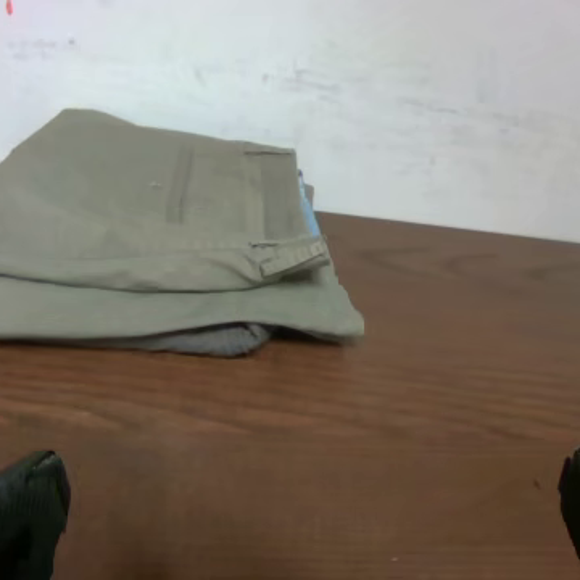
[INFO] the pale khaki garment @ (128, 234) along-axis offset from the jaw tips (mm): 288
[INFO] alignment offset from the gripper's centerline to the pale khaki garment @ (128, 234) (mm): 137 to the left, 58 down
